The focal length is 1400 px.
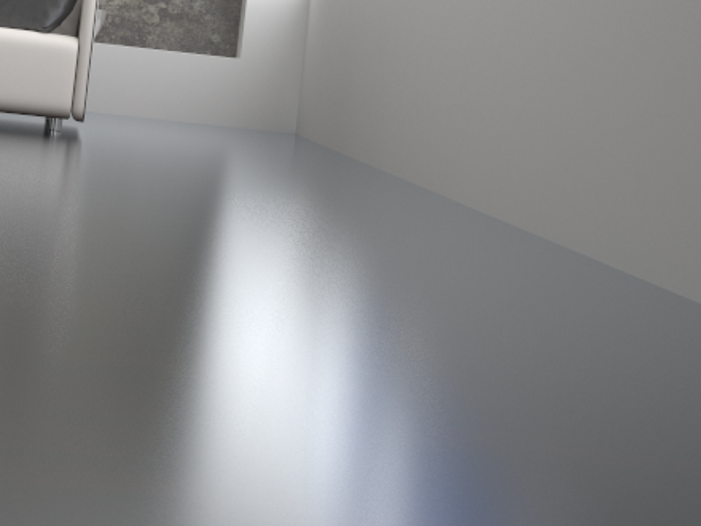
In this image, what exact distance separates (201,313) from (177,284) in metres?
0.22

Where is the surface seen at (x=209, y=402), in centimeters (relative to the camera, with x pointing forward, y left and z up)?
(136, 13, -13)

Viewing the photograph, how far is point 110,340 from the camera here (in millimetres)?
1584

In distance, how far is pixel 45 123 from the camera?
234 inches

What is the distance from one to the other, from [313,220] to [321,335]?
1410 millimetres

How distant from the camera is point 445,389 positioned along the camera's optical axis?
157cm

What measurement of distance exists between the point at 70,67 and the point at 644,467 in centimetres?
434

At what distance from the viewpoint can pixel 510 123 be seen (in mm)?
3771

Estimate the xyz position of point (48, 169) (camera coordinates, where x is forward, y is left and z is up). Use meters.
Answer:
(3.67, 0.79, 0.23)

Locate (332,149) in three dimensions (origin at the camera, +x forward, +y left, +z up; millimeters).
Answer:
(6627, 82, 526)

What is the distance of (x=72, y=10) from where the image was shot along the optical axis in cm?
549

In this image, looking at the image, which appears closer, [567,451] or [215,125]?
[567,451]

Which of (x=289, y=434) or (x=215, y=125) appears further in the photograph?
(x=215, y=125)

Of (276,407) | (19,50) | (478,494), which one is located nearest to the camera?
(478,494)

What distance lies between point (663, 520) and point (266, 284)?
1.04 metres

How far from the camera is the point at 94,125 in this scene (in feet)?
20.7

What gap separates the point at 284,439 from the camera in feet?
4.16

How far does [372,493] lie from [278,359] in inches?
18.7

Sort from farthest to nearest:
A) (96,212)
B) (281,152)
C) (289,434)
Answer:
(281,152), (96,212), (289,434)

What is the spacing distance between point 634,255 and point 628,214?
0.30 ft

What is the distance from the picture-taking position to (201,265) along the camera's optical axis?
2.26 metres

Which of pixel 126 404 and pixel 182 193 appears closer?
pixel 126 404

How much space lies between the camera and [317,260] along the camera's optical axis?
250 cm
